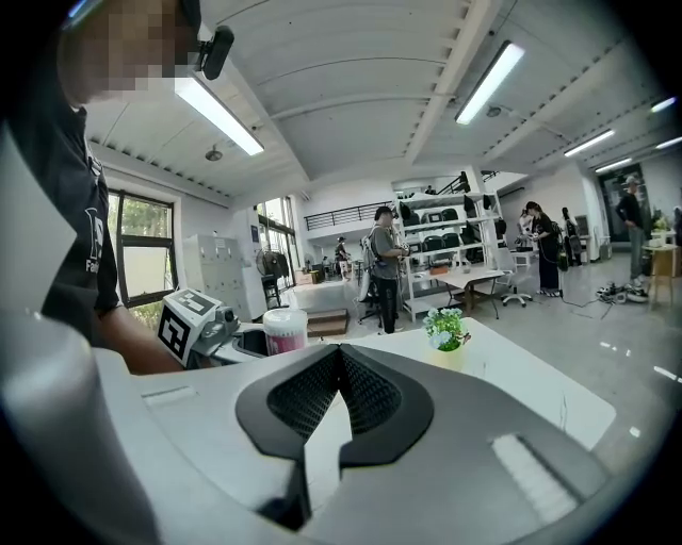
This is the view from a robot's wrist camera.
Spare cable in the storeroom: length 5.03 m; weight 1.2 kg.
From this vantage point, how far off is the container near column 285, row 330?
Looks like 0.17 meters.
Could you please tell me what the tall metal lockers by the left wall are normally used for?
Storing belongings
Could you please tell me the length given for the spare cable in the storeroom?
5.03 m
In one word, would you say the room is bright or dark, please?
Bright
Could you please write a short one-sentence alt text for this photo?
A wide-angle view over a gripper shows several people in a large white workshop with tables, shelves and a small potted plant.
